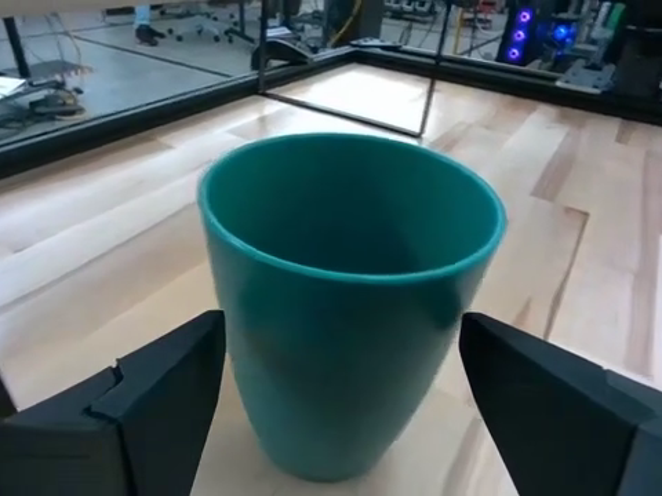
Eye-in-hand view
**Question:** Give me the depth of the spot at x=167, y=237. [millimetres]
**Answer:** 265 millimetres

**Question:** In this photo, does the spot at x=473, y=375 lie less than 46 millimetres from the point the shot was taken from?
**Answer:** no

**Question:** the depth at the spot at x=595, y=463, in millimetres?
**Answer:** 66 millimetres

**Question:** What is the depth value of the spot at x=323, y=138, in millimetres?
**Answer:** 143 millimetres

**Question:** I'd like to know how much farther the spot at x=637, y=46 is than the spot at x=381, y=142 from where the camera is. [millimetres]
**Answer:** 371 millimetres

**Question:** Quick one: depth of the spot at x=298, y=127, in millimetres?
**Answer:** 429 millimetres

